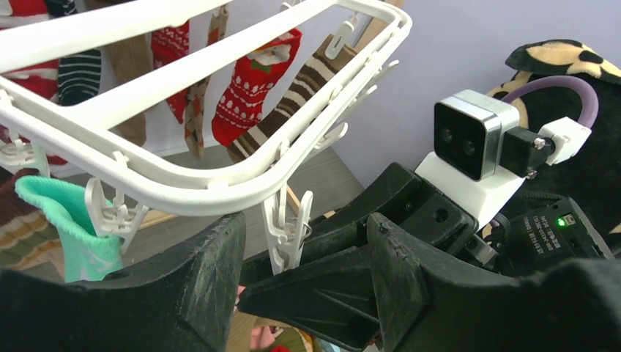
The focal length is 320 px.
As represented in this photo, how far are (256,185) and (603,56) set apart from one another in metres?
0.683

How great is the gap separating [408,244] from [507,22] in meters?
0.717

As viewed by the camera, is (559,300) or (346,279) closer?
(559,300)

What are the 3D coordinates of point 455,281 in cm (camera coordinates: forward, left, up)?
(6.4, -3.0, -2.1)

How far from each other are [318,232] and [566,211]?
15.8cm

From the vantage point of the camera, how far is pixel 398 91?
819mm

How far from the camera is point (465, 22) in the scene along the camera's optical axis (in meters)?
0.676

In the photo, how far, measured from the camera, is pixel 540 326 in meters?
0.041

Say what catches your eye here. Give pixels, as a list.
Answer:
- white plastic hanger (190, 196)

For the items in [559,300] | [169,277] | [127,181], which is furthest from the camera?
[127,181]

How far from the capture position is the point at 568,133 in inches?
6.30

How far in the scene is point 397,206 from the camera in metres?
0.191

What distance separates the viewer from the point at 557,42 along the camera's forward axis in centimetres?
49.9

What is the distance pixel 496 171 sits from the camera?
18.1 cm

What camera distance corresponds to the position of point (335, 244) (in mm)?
180

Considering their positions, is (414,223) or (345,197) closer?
(414,223)

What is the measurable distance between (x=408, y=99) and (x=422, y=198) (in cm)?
67.3

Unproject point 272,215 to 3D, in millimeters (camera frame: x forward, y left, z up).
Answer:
(154, 19, -18)
